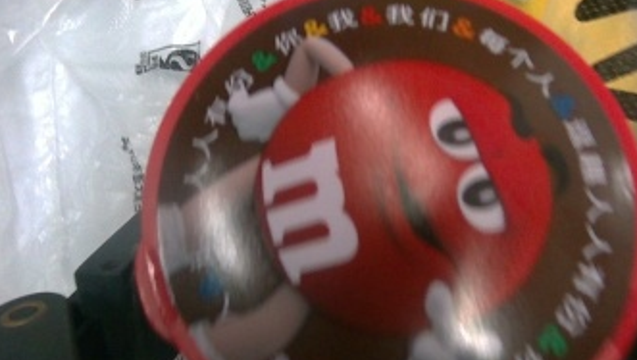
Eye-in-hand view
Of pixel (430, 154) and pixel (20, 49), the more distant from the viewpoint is pixel (20, 49).
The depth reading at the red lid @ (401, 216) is 4.4cm.
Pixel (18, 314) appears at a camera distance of 6.2cm.
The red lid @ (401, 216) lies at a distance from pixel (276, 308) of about 1.6cm.
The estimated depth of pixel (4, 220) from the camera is 12.6cm.
